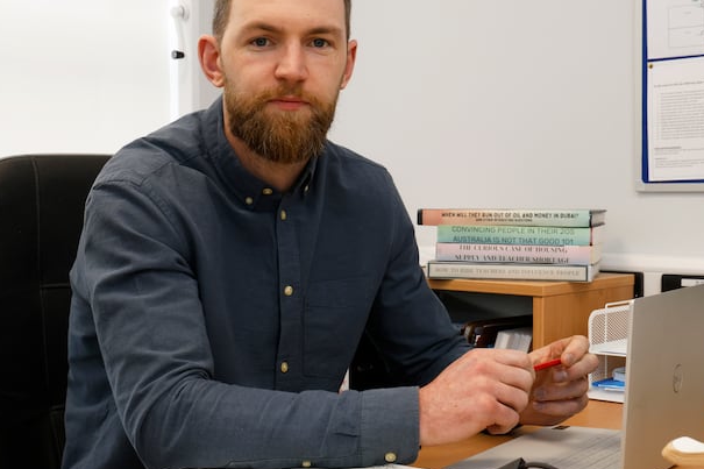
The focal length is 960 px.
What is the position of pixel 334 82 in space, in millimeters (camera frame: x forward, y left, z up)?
(1359, 25, 216)

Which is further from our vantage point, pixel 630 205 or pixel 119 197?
pixel 630 205

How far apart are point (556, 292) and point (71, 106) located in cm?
118

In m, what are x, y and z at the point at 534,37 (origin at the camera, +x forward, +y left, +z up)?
(2.11, -0.40, 0.43)

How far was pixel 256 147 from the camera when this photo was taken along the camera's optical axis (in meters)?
1.33

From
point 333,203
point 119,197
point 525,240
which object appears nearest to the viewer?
point 119,197

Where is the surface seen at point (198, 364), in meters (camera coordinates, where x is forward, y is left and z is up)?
(1.09, 0.18, -0.15)

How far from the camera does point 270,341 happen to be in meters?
1.35

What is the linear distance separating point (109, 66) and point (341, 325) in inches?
46.4

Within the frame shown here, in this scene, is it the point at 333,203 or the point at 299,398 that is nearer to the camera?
the point at 299,398

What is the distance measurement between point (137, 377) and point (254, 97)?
1.41 feet

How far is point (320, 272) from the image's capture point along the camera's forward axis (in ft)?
4.60

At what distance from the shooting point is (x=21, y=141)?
2078 millimetres

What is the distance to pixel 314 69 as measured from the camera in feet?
4.33

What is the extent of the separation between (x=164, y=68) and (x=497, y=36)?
2.79ft

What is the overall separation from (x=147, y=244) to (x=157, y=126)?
1280 mm

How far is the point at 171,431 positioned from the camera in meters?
1.04

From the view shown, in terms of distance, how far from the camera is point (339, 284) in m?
1.42

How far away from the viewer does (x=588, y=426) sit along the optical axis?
4.30 ft

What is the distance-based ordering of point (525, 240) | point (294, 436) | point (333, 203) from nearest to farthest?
point (294, 436), point (333, 203), point (525, 240)

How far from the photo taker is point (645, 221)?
197 cm

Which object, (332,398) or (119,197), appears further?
(119,197)

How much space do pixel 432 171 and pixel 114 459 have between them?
1.24 meters
